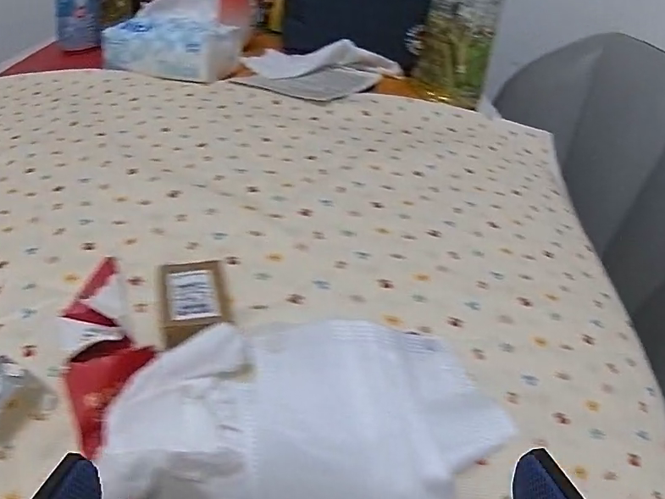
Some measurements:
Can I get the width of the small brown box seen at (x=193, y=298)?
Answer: I'd say 31 mm.
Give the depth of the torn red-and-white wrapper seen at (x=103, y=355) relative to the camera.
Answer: Approximately 208 mm.
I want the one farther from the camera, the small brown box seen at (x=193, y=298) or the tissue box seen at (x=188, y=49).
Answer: Probably the tissue box.
